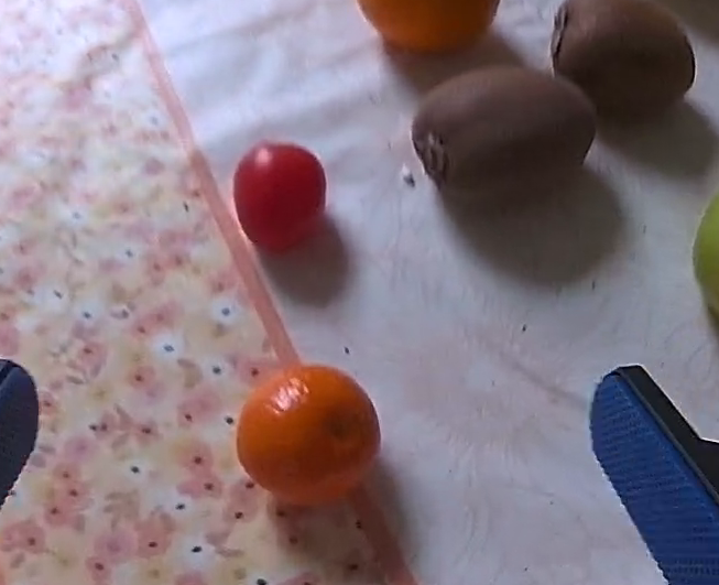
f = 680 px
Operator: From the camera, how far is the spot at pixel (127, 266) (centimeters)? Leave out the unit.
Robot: 21.2
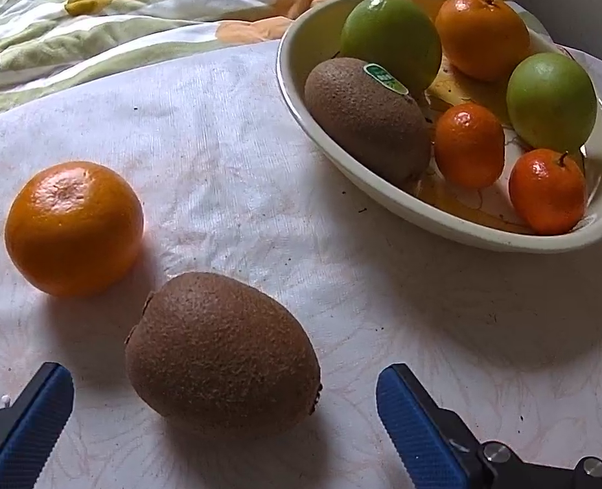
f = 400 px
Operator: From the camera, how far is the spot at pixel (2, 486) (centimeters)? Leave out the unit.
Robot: 5.3
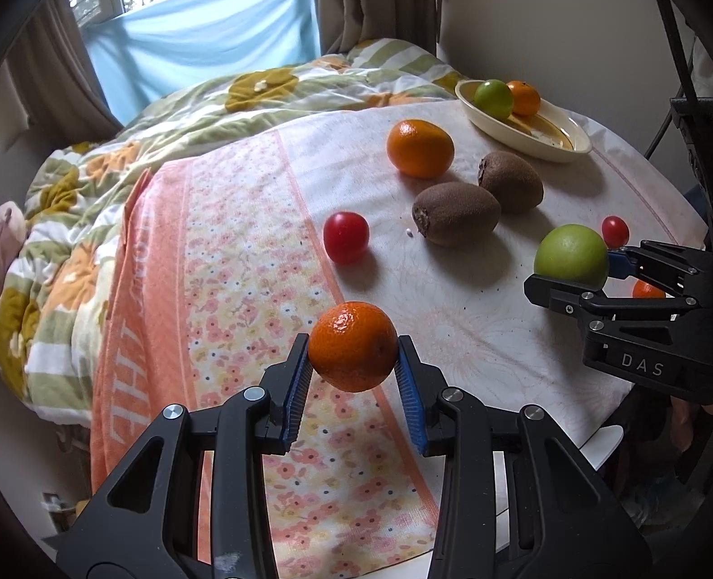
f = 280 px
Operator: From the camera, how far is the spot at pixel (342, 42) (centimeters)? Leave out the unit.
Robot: 85.2
